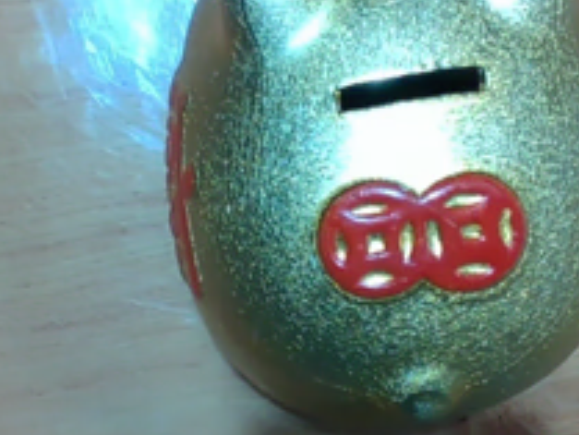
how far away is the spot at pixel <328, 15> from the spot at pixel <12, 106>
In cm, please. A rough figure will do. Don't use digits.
Fifteen centimetres
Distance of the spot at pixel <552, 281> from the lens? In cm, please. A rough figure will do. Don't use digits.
Thirty-two centimetres
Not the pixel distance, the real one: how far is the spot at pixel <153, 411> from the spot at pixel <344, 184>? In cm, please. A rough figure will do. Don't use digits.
Fifteen centimetres
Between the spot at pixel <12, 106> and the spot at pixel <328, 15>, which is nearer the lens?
The spot at pixel <328, 15>
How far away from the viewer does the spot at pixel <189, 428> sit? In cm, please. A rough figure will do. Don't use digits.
Forty-three centimetres
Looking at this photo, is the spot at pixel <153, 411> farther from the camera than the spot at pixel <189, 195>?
Yes
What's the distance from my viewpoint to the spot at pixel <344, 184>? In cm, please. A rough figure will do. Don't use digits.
Thirty-one centimetres
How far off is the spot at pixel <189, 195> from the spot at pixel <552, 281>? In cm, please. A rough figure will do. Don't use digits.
Ten centimetres
